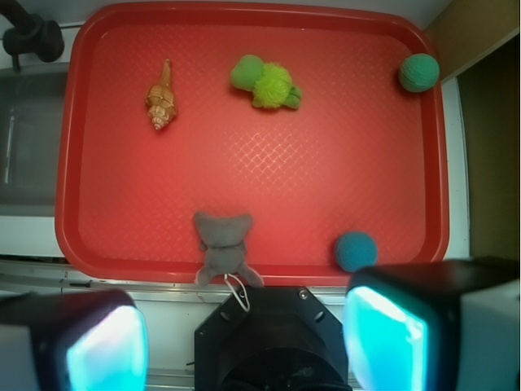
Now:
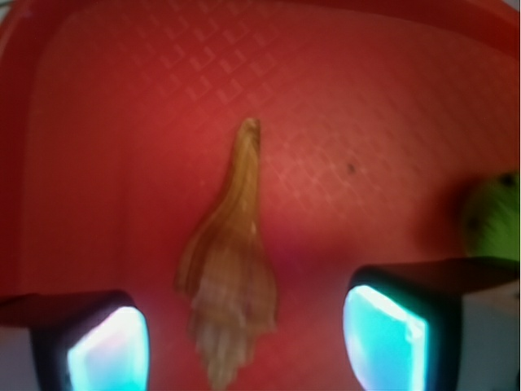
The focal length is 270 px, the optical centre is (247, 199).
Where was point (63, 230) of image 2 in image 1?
[103, 102]
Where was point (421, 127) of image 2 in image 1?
[227, 56]
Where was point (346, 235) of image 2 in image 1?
[204, 93]
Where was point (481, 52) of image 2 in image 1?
[249, 28]
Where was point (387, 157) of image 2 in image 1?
[216, 67]
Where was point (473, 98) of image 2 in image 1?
[246, 43]
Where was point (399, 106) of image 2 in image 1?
[219, 51]
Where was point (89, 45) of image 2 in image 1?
[110, 42]
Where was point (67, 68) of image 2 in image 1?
[103, 50]
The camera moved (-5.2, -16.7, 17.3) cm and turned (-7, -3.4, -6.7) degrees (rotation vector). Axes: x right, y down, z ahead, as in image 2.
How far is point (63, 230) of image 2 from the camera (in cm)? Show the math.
In image 1: (103, 102)
Lens distortion: too large to triangulate
Estimated depth ≈ 10.1 cm
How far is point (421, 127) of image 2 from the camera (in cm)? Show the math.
In image 1: (227, 56)
Lens distortion: too large to triangulate
Estimated depth ≈ 10.1 cm
